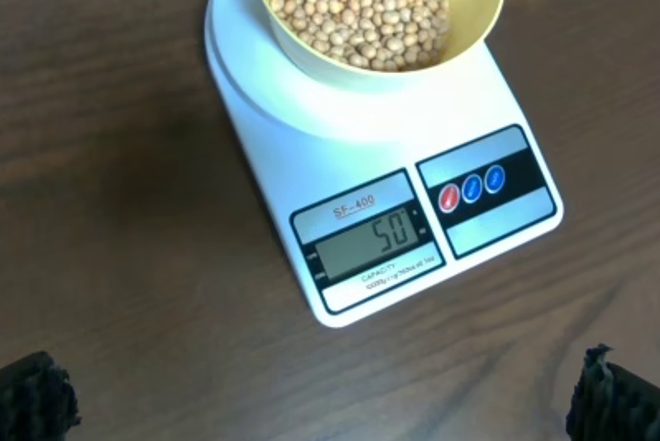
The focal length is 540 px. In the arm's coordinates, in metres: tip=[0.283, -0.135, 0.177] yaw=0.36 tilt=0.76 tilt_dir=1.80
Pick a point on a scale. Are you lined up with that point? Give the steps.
Scale: pixel (405, 177)
Going straight down, the gripper lands at: (277, 377)
Error right in the picture ≈ 0.061 m
Error up in the picture ≈ 0.101 m
Picture right, in the arm's axes = (cos(yaw), sin(yaw)) = (cos(0.36), sin(0.36)) = (0.936, 0.352)
Picture up, in the arm's axes = (-sin(yaw), cos(yaw)) = (-0.352, 0.936)
Move = error right · picture right + error up · picture up = 0.061 · (0.936, 0.352) + 0.101 · (-0.352, 0.936) = (0.022, 0.116) m
New position = tip + move = (0.283, -0.135) + (0.022, 0.116) = (0.305, -0.019) m
Distance to move = √(0.022² + 0.116²) = 0.118 m
Lined up (within 0.02 m)? 0.118 ≥ 0.02, so no
